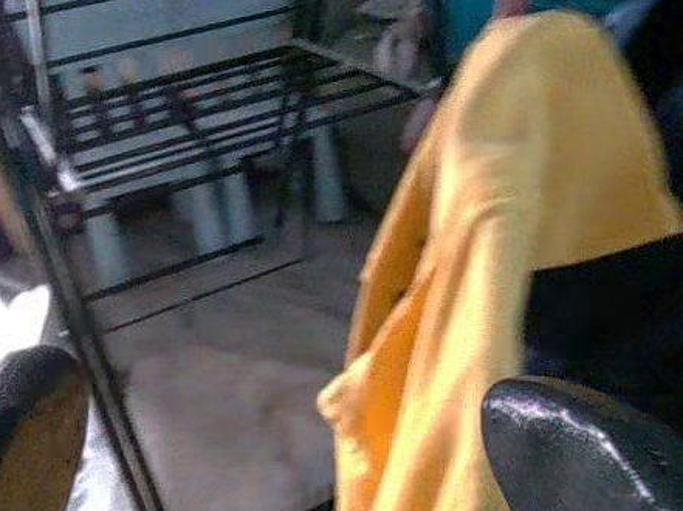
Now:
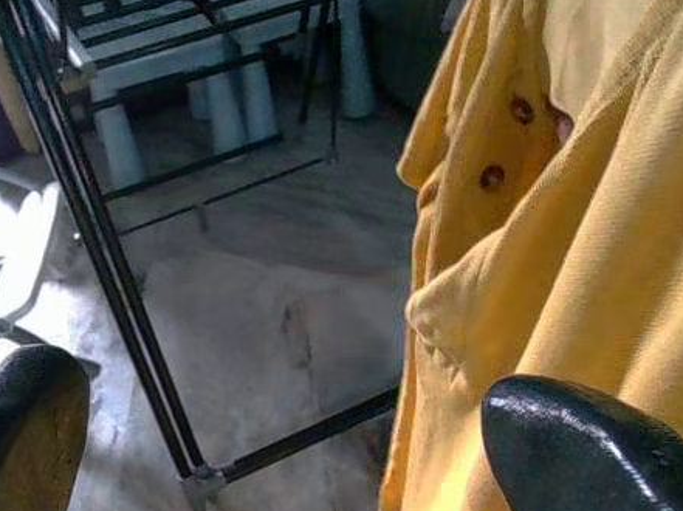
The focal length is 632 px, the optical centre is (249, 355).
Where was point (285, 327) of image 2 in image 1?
[264, 420]
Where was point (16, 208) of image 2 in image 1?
[7, 306]
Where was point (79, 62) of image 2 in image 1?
[71, 187]
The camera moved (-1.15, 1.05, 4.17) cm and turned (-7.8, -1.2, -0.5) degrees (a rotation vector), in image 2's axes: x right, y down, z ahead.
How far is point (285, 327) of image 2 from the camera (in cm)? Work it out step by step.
Same point in image 1: (264, 420)
Lens distortion: small
With the camera's turn undone = (264, 420) rotated by (7.8, 1.2, 0.5) degrees = (277, 334)
Shift in x = 277 − 285 = -8 px, too small to triangulate
Depth ≈ 106.8 cm
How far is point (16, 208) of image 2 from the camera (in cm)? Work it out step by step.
Same point in image 1: (7, 306)
Lens distortion: small
With the camera's turn undone = (7, 306) rotated by (7.8, 1.2, 0.5) degrees = (18, 217)
Shift in y = 217 − 208 = 9 px, too small to triangulate
Depth ≈ 138.1 cm
